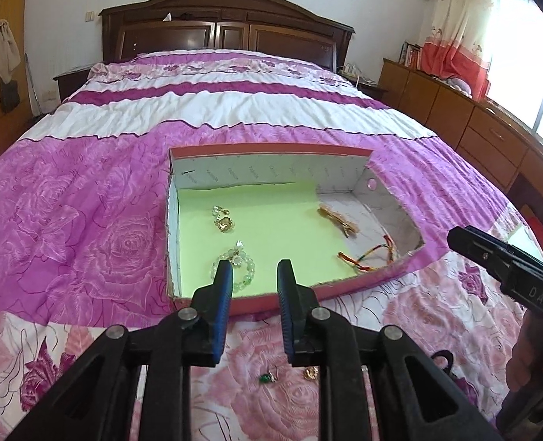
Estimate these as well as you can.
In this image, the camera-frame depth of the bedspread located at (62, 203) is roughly 230 mm.
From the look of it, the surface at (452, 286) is 256 mm from the camera.
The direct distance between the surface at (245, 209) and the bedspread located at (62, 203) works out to 257 mm.
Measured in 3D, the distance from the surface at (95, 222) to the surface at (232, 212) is 180 mm.
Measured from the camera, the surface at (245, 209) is 305 mm away.
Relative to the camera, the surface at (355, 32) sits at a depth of 1543 mm.
